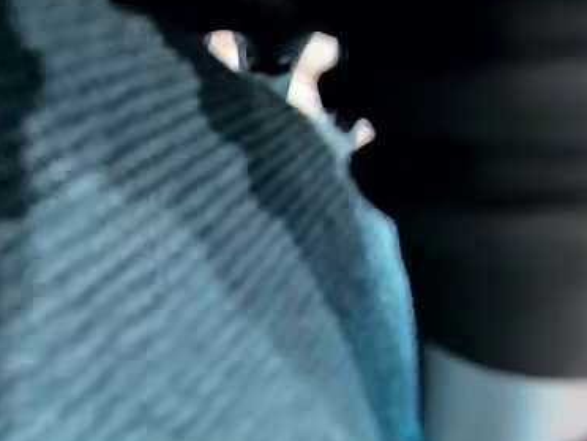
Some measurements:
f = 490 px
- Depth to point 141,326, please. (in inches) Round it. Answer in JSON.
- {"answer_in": 2}
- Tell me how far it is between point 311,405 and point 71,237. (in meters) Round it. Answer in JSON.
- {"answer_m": 0.04}
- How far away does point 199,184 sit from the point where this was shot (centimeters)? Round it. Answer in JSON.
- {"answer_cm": 7}
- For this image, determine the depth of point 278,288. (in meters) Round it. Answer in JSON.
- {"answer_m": 0.08}
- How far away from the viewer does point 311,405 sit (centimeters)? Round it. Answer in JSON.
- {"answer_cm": 7}
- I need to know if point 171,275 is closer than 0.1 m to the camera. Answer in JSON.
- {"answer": true}
